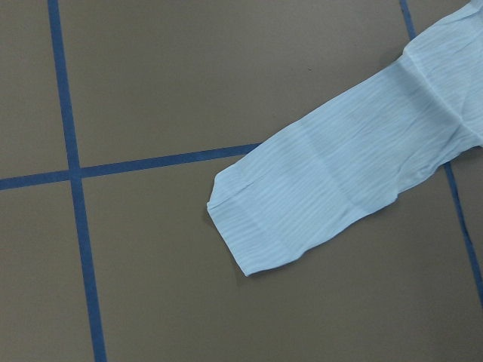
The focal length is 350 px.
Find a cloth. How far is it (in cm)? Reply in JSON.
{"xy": [341, 162], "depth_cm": 38.1}
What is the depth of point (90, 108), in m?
0.344
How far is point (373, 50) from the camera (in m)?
0.416
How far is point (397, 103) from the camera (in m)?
0.405
